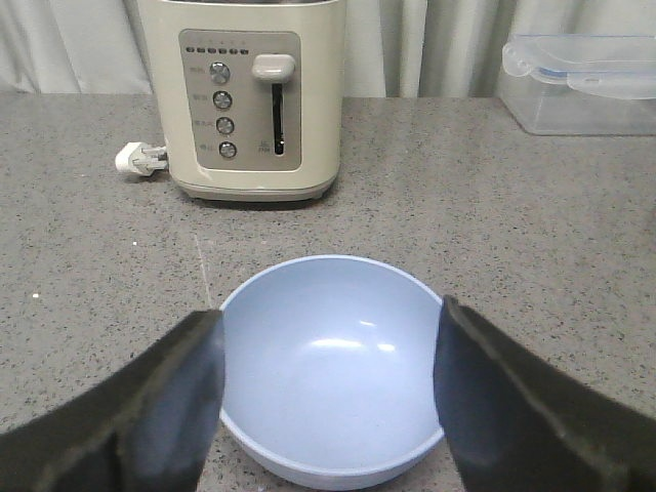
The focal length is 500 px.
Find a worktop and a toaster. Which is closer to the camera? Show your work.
Worktop: at (533, 226), depth ≈ 43.2 cm
Toaster: at (244, 97), depth ≈ 37.1 cm
Compare the depths: 37.1 < 43.2
Closer: toaster
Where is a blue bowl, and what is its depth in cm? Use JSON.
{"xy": [333, 369], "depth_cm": 30.7}
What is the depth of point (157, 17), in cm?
34.3
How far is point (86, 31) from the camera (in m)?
0.591
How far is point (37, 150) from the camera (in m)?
0.520
